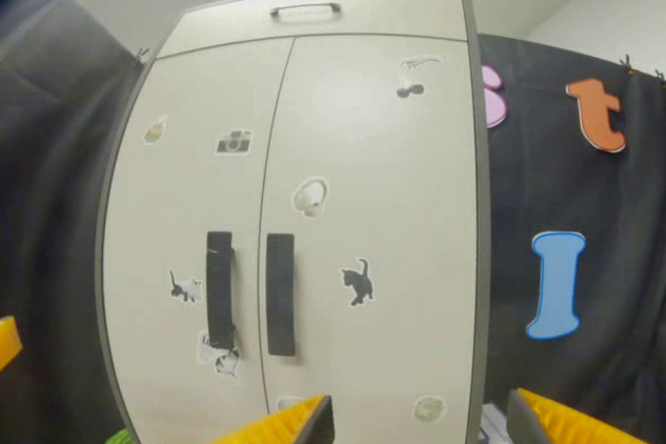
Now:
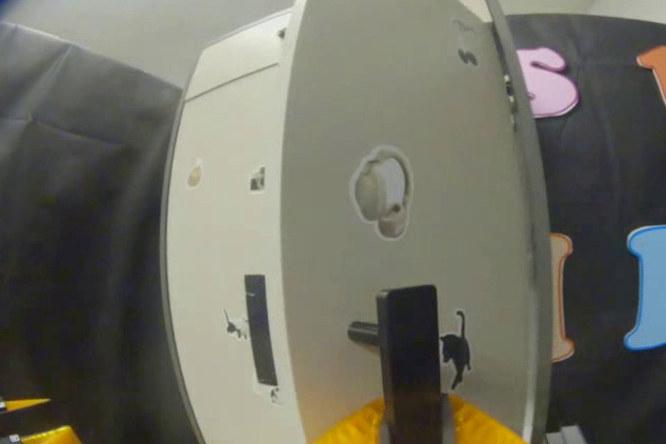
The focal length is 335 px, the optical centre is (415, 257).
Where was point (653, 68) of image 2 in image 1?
[578, 97]
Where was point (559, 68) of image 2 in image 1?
[495, 87]
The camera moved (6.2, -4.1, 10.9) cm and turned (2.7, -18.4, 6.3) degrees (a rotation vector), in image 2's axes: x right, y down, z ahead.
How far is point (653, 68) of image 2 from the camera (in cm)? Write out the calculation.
Match in image 1: (578, 97)
Lens distortion: too large to triangulate
Estimated depth ≈ 47.0 cm
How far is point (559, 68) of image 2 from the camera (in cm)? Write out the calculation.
Match in image 1: (495, 87)
Lens distortion: too large to triangulate
Estimated depth ≈ 55.9 cm
